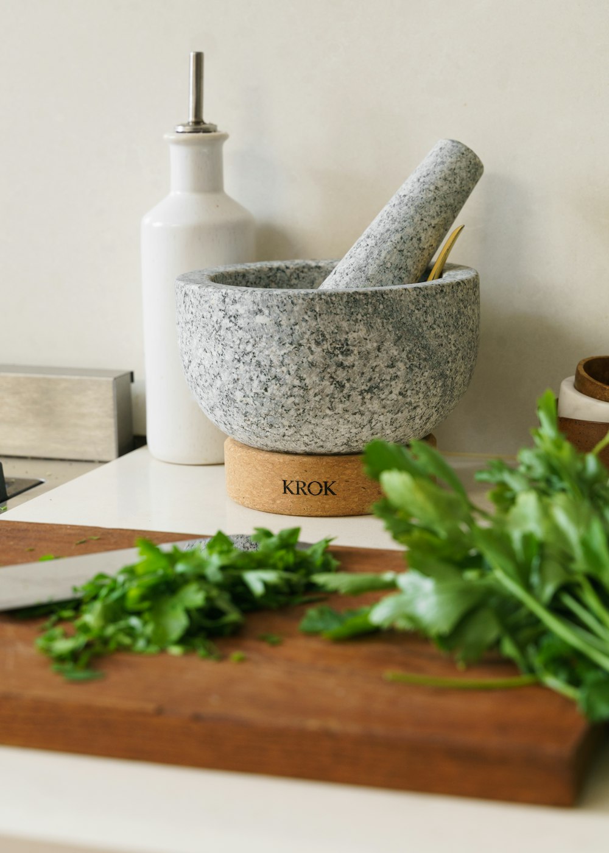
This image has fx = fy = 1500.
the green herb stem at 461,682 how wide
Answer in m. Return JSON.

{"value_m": 0.004}

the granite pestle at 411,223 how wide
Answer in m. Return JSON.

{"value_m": 0.039}

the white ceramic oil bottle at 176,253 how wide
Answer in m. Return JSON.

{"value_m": 0.066}

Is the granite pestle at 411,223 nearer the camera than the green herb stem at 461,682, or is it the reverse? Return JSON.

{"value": "green herb stem"}

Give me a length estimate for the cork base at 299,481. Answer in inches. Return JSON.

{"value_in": 4.7}

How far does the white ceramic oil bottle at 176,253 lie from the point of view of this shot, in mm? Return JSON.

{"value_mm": 927}

